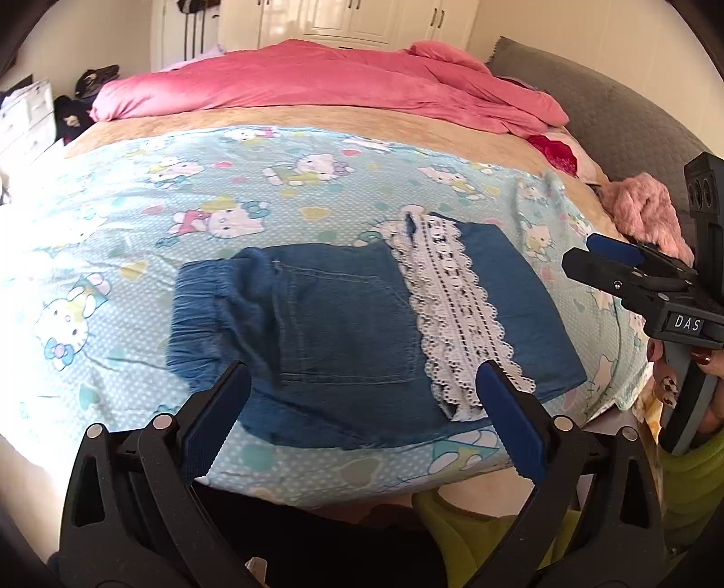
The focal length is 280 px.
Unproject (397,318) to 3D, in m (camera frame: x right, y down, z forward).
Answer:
(0.029, 0.024, 0.224)

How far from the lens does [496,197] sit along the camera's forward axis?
0.445 m

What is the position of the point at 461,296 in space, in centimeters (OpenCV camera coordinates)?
(8.8, 0.6, 23.4)

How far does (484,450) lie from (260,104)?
2.673 feet

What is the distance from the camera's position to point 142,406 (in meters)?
0.146

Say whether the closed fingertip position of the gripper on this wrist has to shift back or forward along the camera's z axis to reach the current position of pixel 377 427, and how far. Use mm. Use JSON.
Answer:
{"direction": "forward", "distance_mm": 34}

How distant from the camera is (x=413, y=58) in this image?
2.765 feet

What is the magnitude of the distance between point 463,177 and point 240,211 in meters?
0.385

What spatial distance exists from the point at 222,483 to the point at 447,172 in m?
0.535

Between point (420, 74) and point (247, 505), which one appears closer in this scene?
point (247, 505)

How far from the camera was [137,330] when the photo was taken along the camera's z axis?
177mm

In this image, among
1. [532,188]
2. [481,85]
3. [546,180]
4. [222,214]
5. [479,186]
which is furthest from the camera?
[481,85]

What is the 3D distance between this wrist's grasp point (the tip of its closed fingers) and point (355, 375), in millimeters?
58

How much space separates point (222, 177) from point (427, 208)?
0.946ft

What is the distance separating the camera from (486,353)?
0.206 m

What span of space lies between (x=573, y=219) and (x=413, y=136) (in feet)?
1.369

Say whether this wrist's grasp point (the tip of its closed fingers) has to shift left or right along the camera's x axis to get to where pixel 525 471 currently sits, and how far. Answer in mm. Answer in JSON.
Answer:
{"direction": "right", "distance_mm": 49}

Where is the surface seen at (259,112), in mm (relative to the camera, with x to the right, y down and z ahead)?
(-243, -418, 534)

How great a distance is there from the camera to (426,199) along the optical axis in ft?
1.231

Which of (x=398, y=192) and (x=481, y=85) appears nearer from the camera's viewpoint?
(x=398, y=192)

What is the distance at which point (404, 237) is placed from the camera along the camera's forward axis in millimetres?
271

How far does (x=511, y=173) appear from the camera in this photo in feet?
1.735

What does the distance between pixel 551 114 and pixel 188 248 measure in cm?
137.0

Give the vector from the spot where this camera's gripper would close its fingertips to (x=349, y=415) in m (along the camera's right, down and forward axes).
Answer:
(-0.007, 0.045, 0.032)

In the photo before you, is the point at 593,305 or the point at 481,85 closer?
the point at 593,305

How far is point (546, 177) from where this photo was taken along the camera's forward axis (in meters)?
0.577

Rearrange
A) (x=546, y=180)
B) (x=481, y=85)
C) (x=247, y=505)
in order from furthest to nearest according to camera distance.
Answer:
(x=481, y=85) > (x=546, y=180) > (x=247, y=505)
